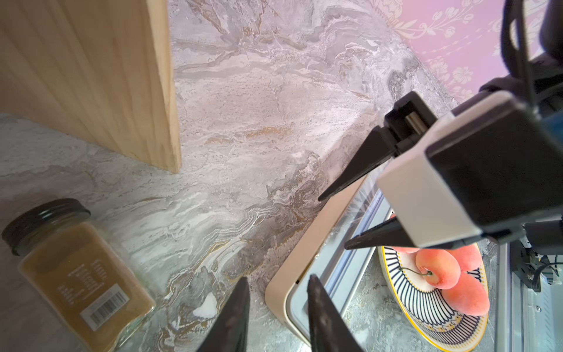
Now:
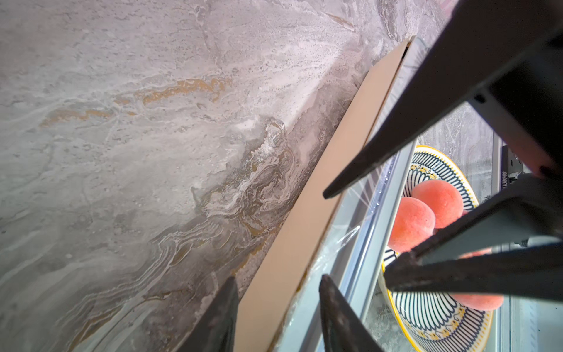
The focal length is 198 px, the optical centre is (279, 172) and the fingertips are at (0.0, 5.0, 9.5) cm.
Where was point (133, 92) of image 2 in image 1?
[242, 131]
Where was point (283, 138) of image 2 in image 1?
[318, 165]
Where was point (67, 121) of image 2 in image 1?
[214, 143]
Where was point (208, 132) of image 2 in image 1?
[276, 156]
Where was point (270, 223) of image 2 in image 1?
[308, 215]
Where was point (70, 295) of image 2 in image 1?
[209, 227]
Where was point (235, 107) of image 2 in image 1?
[291, 144]
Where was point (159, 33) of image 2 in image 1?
[256, 102]
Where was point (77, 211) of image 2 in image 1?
[215, 186]
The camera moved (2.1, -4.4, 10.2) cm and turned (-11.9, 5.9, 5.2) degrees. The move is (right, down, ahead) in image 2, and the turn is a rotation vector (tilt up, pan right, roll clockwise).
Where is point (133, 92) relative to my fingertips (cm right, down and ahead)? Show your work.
Same point in image 1: (242, 131)
Lens distortion: small
Corrected for the turn = (242, 131) rotated by (11.9, -5.9, -5.2) degrees = (211, 89)
Parallax in x = 211 - 133 = 78 px
Pixels from centre = 211 - 279 = -68 px
Depth = (focal length * move right - pixels from centre * move ahead) / parallax = (198 * 2.1 - (-68) * 10.2) / 78 = (415.8 - (-693.6)) / 78 = 1109.4 / 78 = 14.2 cm
Right of the camera: about -10.5 cm
Down from the camera: about -5.4 cm
From the fingertips = (right, down, depth) - fingertips = (-10.5, -5.4, 14.2) - (0.0, 5.0, 9.5) = (-10.5, -10.4, 4.7) cm
Would the fingertips close on that exact spot? no
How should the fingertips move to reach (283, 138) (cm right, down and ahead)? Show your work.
Same point in image 1: (318, 165)
Lens distortion: small, but non-square pixels can throw off triangulation
Estimated depth: about 18.9 cm
Right of the camera = (x - centre x) * depth / focal length = (283 - 279) * 18.9 / 198 = 0.4 cm
Down from the camera = (y - centre y) * depth / focal length = (138 - 172) * 18.9 / 198 = -3.2 cm
From the fingertips = (right, down, depth) - fingertips = (0.4, -3.2, 18.9) - (0.0, 5.0, 9.5) = (0.4, -8.2, 9.4) cm
Would the fingertips close on that exact spot? no
